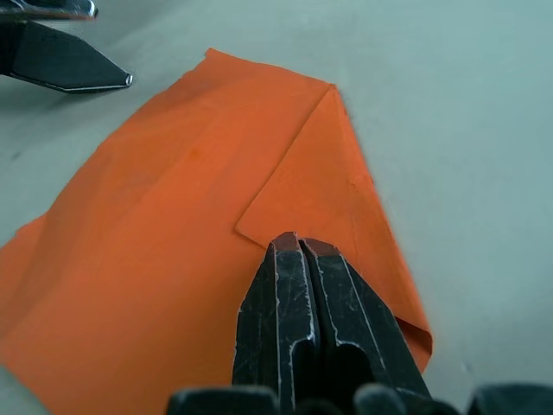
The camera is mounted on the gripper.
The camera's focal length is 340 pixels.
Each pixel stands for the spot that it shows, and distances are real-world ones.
Point (498,219) lies at a distance from point (263,211) of about 75 millimeters.
Of point (149,181) and point (446,345), the one sitting further away is point (149,181).
Relative to the camera, point (85,247) sits at a depth of 115 millimeters.
Looking at point (345,288) and point (263,211), the one further back is point (263,211).
